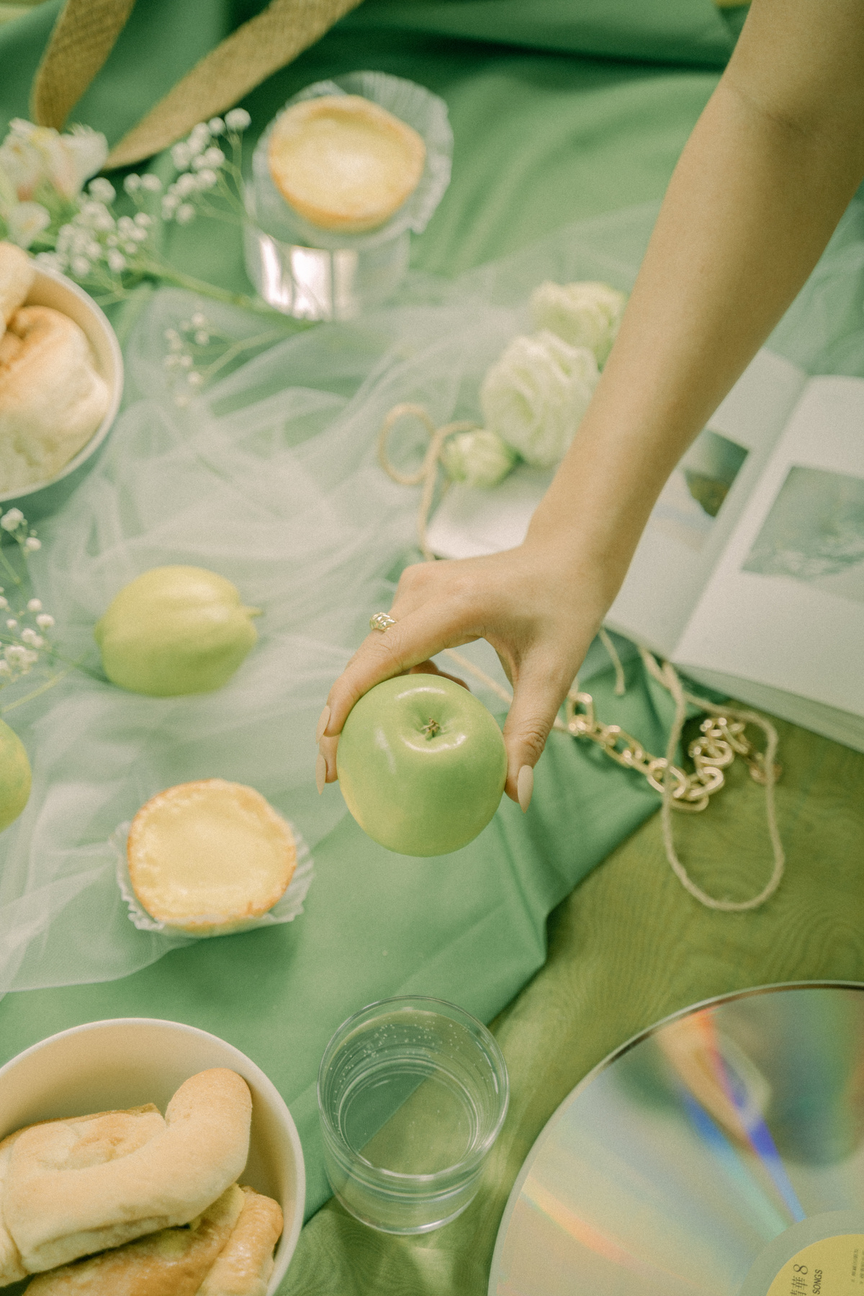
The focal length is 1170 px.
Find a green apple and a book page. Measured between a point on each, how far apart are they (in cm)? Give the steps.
Green apple: at (421, 765), depth ≈ 44.1 cm
Book page: at (671, 518), depth ≈ 65.6 cm
Gap in the image plane ≈ 18.1 cm
Depth gap = 65.6 - 44.1 = 21.5 cm
Total distance = √(gap in the image plane² + depth gap²) = √(18.1² + 21.5²) = 28.1 cm
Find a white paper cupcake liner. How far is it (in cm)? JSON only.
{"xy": [270, 918], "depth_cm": 51.3}
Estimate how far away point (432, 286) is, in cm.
71.5
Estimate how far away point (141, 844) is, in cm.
50.4
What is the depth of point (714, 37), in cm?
77.6
